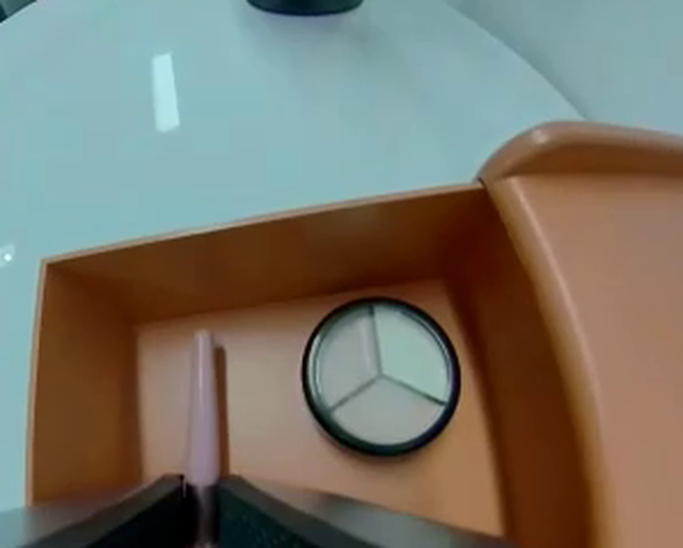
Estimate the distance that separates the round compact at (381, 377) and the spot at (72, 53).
Roughly 33.7cm.

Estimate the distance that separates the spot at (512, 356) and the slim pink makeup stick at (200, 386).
Roughly 10.3cm.

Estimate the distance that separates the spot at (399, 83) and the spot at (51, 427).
Roughly 25.2cm.

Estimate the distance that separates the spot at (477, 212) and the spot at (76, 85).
Roughly 27.0cm.

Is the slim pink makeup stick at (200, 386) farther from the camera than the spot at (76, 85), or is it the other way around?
Looks like the spot at (76, 85).

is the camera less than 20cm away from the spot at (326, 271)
yes

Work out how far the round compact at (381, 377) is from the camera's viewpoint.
I'd say 11.3cm.

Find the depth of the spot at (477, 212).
I'd say 10.6cm.

